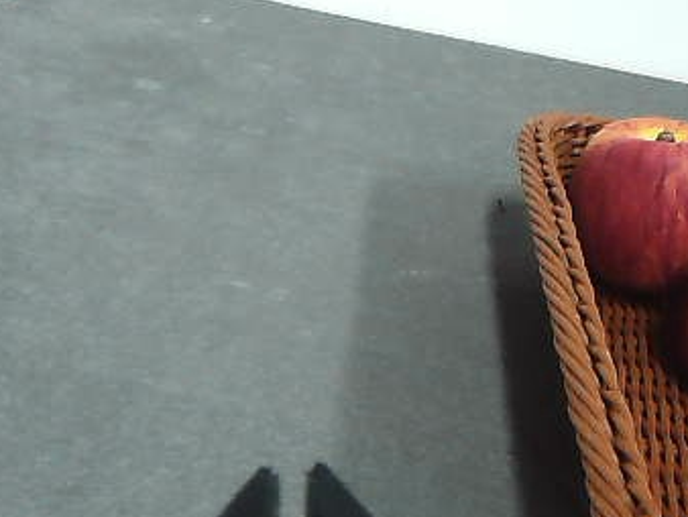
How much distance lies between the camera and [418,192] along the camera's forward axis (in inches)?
18.93

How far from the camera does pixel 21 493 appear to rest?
264mm

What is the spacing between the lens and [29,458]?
27.6cm

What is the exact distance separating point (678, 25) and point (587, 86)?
0.305ft

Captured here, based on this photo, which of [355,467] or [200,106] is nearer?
[355,467]

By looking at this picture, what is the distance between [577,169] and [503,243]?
0.198 feet

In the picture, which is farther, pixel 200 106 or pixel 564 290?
pixel 200 106

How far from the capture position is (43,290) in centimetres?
35.0

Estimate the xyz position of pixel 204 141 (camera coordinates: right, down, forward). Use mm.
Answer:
(-74, -62, 488)

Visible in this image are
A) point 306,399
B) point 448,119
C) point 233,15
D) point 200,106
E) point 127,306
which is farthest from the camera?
point 233,15

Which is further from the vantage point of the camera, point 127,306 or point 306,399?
point 127,306

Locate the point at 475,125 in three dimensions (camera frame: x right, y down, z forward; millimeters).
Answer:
(81, -83, 578)

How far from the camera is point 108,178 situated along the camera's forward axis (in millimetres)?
434

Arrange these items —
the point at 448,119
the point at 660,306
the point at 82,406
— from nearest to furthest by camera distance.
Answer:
the point at 82,406 → the point at 660,306 → the point at 448,119

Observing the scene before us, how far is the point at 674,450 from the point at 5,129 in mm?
340

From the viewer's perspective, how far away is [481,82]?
65.0cm

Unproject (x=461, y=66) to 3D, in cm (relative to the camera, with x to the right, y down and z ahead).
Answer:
(8.3, -13.8, 67.0)

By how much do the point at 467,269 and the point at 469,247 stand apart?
2.2 centimetres

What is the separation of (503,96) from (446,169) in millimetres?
145

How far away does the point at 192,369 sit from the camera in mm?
326

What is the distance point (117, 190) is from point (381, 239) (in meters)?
0.125

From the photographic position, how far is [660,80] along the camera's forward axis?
72.0 cm

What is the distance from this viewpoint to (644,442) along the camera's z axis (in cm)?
32.3
